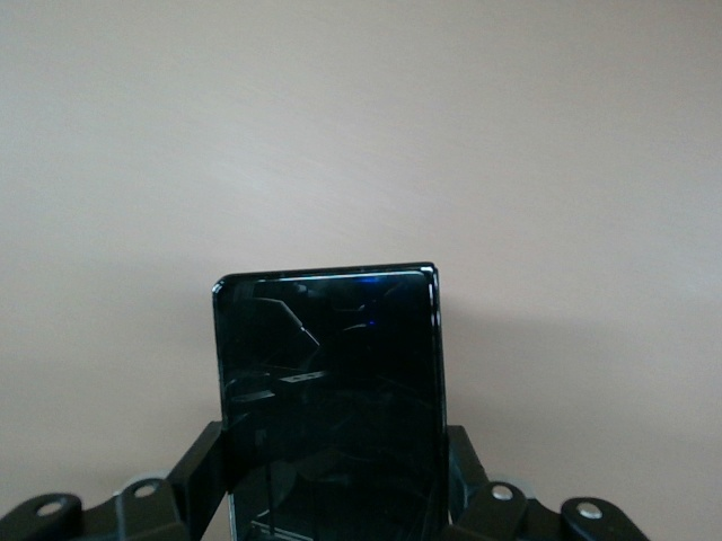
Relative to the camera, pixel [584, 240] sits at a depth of 0.243 meters.
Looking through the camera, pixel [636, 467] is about 0.253 meters away.
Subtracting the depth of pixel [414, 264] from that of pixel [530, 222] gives 0.111 meters.
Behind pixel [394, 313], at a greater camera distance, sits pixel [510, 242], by 0.112 meters.
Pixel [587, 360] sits 0.248 meters from the camera.
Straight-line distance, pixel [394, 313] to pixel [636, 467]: 0.219 meters.
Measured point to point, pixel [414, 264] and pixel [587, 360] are 0.170 meters apart.
